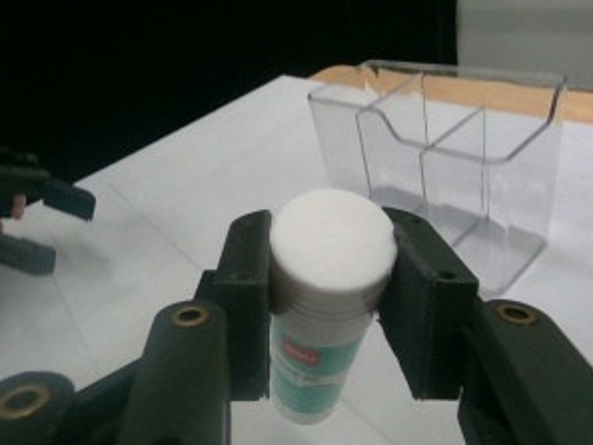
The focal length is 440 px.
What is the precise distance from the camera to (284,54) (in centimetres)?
120.0

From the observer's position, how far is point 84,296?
13.11 inches

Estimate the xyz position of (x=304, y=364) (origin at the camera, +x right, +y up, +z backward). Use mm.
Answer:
(2, -38, -116)

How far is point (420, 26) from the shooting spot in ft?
4.74

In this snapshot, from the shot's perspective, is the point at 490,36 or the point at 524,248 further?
the point at 490,36

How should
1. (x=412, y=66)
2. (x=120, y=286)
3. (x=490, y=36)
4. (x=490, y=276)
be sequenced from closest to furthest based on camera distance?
(x=490, y=276)
(x=412, y=66)
(x=120, y=286)
(x=490, y=36)

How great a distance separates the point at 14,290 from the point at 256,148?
0.854 feet

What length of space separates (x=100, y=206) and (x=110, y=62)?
58.9 cm

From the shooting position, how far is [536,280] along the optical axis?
0.794 ft

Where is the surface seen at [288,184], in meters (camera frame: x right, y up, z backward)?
(-0.007, 0.034, -0.390)

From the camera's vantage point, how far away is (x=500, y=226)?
21.3 centimetres

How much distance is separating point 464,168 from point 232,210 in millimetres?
223

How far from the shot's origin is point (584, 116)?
1.315 ft

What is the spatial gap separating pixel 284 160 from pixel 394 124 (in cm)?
17.1

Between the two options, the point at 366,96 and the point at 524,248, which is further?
the point at 366,96

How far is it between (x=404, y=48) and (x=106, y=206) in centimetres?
129.7

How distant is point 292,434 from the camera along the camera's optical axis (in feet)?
0.68

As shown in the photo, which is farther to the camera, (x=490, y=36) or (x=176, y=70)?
(x=490, y=36)

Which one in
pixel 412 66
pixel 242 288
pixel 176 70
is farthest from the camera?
pixel 176 70

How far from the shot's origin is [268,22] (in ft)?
3.71

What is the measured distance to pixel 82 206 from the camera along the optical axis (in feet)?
1.11

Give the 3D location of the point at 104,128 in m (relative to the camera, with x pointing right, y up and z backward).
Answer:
(-0.420, 0.206, -0.937)

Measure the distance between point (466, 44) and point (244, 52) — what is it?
111.0 cm
